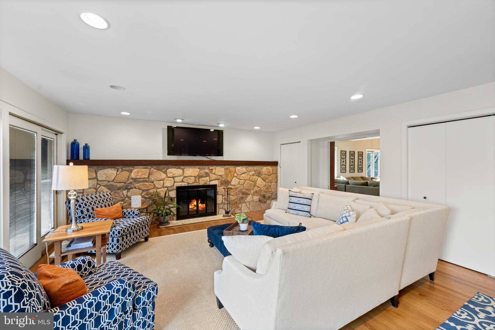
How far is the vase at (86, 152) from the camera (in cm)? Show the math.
Opposite edges: (86, 143), (86, 159)
Real span ~ 33.2 cm
Span in the image = 159 - 143 = 16 px
Focal length ~ 190 px
Distance from the camera = focal length * real span / span in the image = 190 * 33.2 / 16 = 394.3 cm
